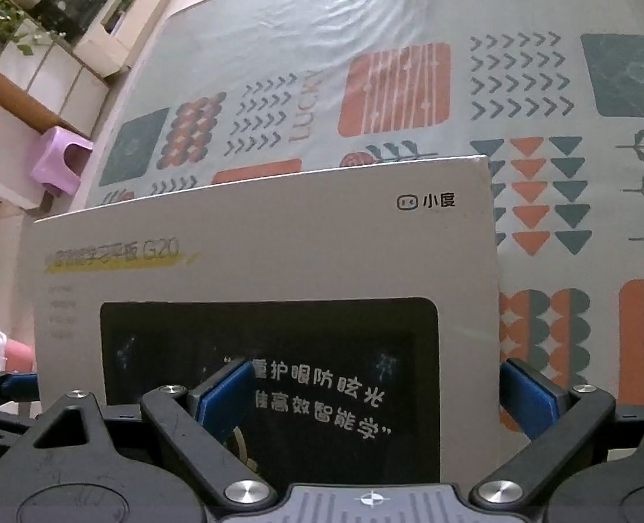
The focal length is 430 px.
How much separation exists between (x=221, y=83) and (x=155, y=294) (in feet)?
1.266

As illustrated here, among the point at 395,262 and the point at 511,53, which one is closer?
the point at 395,262

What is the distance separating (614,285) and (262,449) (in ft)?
0.774

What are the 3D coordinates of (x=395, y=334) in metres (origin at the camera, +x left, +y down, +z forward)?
(-0.021, 0.021, 0.123)

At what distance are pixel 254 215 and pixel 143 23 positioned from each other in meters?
2.721

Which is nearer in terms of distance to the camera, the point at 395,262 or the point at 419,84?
the point at 395,262

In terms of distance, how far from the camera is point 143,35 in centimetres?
220.0

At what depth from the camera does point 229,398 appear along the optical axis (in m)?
0.112

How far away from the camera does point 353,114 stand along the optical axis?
368mm

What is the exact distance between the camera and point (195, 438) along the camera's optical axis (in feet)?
0.240

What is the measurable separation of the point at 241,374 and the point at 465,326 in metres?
0.066

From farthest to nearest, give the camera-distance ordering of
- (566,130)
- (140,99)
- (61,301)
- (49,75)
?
(49,75), (140,99), (566,130), (61,301)

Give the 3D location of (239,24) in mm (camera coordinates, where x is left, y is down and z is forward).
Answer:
(118, -313, 506)

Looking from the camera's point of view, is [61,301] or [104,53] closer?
[61,301]

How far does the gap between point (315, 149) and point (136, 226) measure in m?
0.236

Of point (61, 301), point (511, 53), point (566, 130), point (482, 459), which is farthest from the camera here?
point (511, 53)

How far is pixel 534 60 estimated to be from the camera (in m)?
0.311

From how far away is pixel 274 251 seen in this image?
0.138 metres

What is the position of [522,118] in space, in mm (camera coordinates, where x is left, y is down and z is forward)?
(-154, -113, 299)

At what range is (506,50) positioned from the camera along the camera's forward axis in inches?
12.80

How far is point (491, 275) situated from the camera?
11.5 centimetres

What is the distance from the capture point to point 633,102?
261 mm

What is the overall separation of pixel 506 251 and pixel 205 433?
0.250 m
